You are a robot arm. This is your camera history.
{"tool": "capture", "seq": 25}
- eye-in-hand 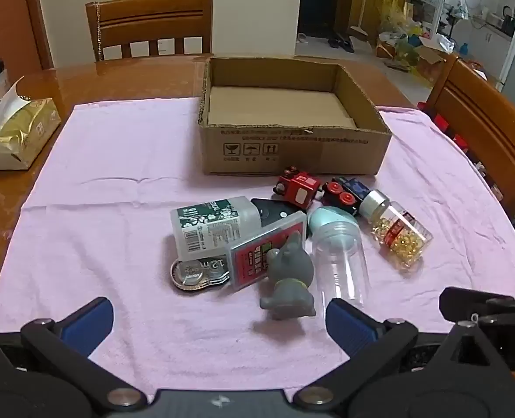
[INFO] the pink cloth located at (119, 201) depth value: 38 cm
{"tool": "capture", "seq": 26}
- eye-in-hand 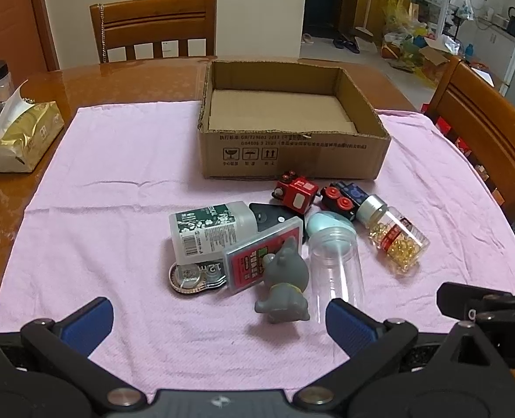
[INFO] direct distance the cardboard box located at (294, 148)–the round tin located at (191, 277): 20 cm
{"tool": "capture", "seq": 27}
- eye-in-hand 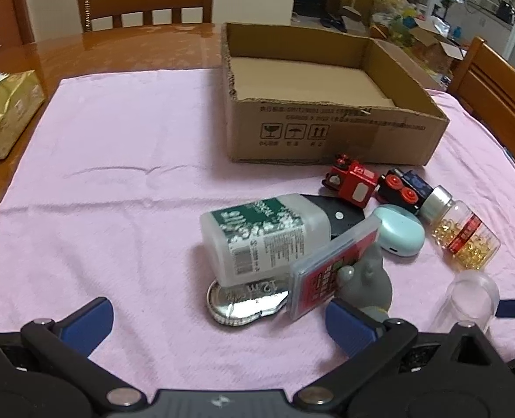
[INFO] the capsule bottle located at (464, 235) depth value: 27 cm
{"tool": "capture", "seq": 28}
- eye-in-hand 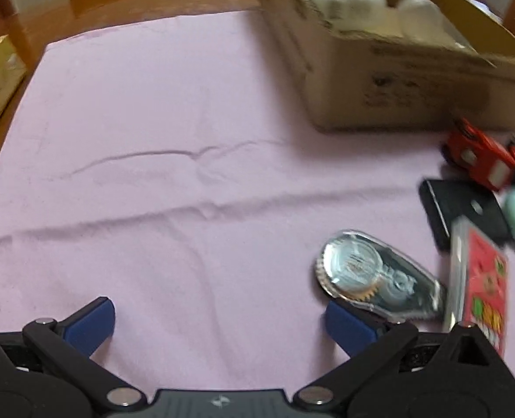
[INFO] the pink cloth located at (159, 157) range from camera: 20 cm
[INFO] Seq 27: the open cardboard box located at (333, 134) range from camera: 32 cm
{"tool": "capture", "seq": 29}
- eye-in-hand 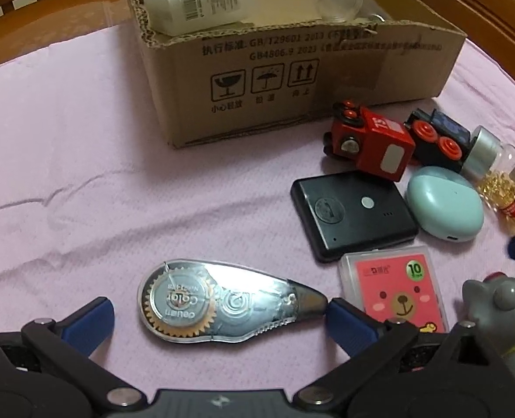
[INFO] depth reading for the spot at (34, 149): 19 cm
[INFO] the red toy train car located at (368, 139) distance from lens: 18 cm
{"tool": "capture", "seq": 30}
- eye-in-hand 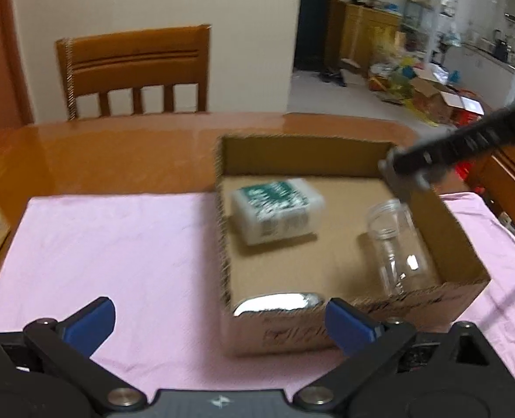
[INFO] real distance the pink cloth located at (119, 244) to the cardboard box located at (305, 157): 26 cm
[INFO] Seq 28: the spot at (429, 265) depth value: 17 cm
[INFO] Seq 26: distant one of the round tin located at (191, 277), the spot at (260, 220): the spot at (260, 220)
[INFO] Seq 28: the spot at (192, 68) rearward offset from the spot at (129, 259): 10 cm
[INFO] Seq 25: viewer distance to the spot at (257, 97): 56 cm
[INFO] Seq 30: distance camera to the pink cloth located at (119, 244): 33 cm
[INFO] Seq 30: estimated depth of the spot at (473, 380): 5 cm
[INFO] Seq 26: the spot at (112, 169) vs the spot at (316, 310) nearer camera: the spot at (316, 310)
